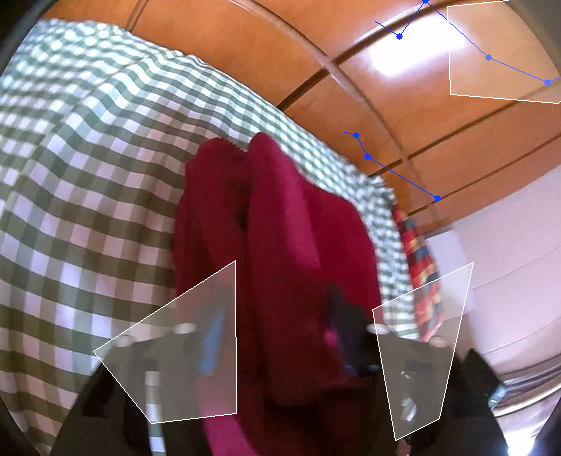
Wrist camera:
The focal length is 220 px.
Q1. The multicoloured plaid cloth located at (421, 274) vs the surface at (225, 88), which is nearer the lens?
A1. The surface at (225, 88).

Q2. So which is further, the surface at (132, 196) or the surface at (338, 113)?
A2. The surface at (338, 113).

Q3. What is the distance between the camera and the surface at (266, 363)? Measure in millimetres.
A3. Around 105 mm.

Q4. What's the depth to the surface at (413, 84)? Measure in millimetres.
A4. Around 331 mm.

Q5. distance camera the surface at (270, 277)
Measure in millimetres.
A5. Around 122 mm.

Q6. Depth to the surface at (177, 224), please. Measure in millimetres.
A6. Around 156 mm.

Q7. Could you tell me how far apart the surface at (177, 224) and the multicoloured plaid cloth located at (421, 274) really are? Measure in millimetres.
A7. Around 662 mm.

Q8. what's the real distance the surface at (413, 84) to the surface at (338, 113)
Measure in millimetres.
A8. Around 205 mm.

